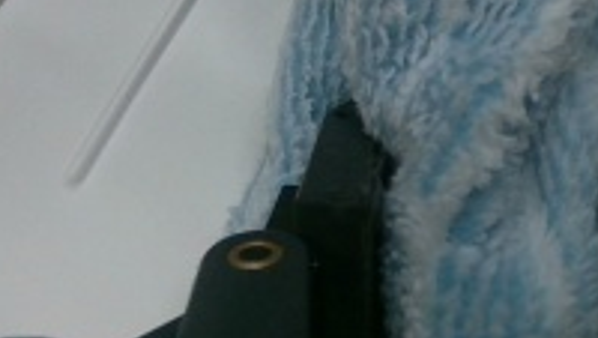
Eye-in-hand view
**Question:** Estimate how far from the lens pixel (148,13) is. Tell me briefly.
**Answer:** Estimated at 153 millimetres.

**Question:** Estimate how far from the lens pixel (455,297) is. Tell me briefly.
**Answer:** Estimated at 68 millimetres.

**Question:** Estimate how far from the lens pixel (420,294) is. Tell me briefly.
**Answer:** Estimated at 70 millimetres.

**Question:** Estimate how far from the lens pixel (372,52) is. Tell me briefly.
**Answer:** Estimated at 78 millimetres.

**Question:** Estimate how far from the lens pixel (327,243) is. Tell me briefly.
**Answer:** Estimated at 71 millimetres.

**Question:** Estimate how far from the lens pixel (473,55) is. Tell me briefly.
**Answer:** Estimated at 71 millimetres.

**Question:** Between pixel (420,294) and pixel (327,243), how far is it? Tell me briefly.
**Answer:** Somewhere around 11 millimetres.

